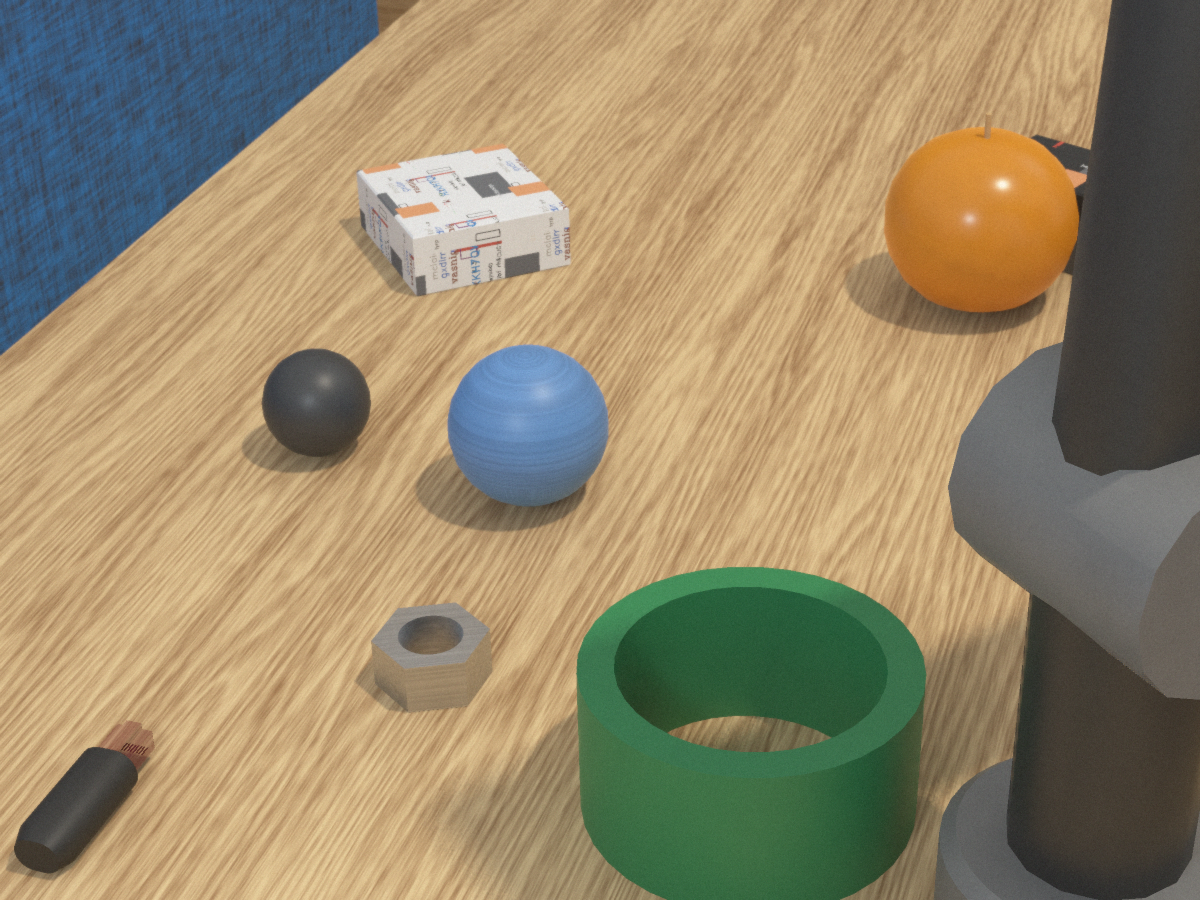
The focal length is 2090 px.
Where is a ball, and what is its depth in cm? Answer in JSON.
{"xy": [528, 425], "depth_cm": 70.7}
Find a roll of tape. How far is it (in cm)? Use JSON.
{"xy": [749, 801], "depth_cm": 54.5}
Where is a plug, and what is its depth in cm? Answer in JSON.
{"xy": [83, 799], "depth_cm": 59.1}
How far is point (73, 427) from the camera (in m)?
0.798
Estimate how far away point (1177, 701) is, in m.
0.487
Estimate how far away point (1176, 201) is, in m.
0.426
